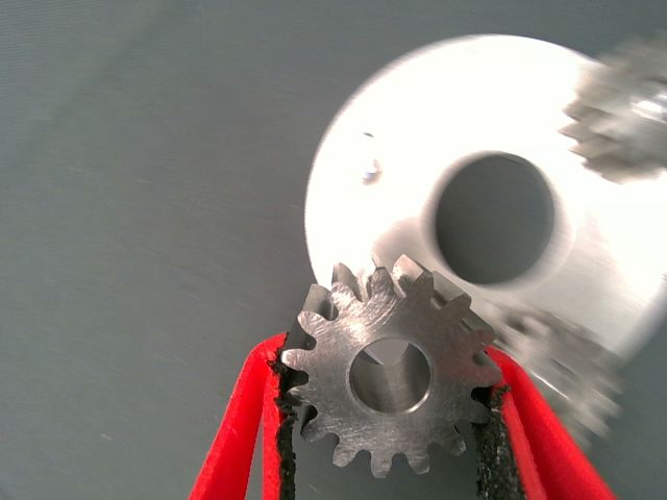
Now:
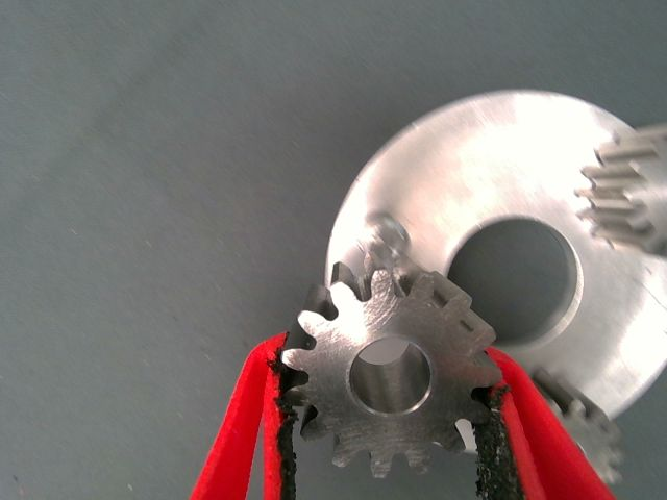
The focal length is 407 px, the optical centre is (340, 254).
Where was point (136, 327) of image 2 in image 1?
[135, 254]
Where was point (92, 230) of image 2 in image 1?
[104, 160]
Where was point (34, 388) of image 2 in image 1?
[33, 313]
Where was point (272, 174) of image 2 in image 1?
[272, 110]
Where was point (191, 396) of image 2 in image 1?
[181, 327]
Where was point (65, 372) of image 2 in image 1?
[63, 298]
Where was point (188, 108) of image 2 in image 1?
[199, 52]
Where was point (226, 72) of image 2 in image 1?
[235, 21]
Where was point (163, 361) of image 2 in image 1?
[157, 290]
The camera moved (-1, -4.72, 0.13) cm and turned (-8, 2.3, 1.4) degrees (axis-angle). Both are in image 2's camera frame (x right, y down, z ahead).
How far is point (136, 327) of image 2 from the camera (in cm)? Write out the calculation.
Same point in image 1: (135, 254)
Lens distortion: small
Without the rotation = (135, 254) rotated by (8, -2.3, -1.4) degrees = (111, 202)
Shift in y = 202 − 327 = -125 px
Pixels from centre = 202 − 254 = -52 px
Depth = (focal length × move down − pixels from centre × move ahead) / shift = (407 × (-4.72) − (-52) × 0.13) / (-125) = (-1921.04 − (-6.76)) / (-125) = -1914.28 / (-125) = 15.3 cm
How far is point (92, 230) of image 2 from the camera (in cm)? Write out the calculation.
Same point in image 1: (104, 160)
Lens distortion: small
Without the rotation = (104, 160) rotated by (8, -2.3, -1.4) degrees = (68, 101)
Shift in y = 101 − 230 = -129 px
Pixels from centre = 101 − 254 = -153 px
Depth = (focal length × move down − pixels from centre × move ahead) / shift = (407 × (-4.72) − (-153) × 0.13) / (-129) = (-1921.04 − (-19.89)) / (-129) = -1901.15 / (-129) = 14.7 cm
